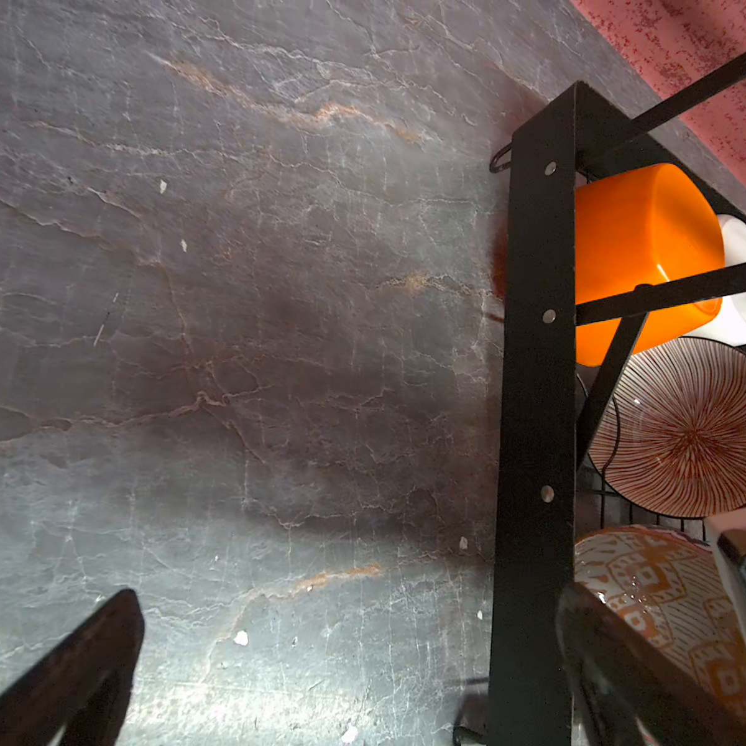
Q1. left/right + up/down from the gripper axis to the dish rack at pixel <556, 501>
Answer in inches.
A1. 4.2 right / 2.6 down

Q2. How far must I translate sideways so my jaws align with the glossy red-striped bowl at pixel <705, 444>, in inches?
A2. 10.0 right

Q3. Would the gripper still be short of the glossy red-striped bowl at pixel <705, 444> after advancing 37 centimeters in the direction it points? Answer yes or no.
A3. No.

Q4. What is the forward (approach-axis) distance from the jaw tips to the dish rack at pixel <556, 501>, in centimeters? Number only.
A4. 10.3

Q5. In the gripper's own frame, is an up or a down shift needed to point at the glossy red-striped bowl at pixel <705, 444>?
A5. down

